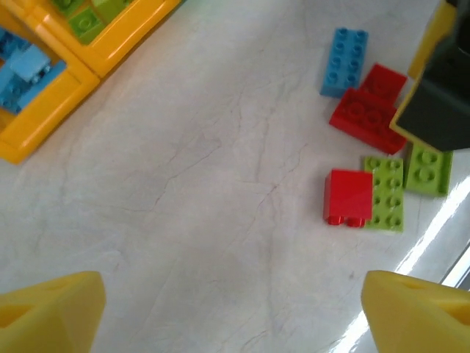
(1) Would turning the camera right reduce the error in centring the green brick @ x=387, y=169? Answer in JSON.
Solution: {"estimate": "yes"}
(2) Reading the image from its top edge downward, does the blue brick @ x=349, y=43 come before the green brick @ x=387, y=169? Answer in JSON.
Solution: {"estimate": "yes"}
(3) If the blue brick @ x=349, y=43 were pushed a little toward the left edge of the frame, would it get farther from the centre? Answer in JSON.
Solution: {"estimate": "no"}
(4) Which side of the gripper, left or right, faces toward the blue brick @ x=349, y=43 in the camera image? Answer in JSON.
Solution: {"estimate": "right"}
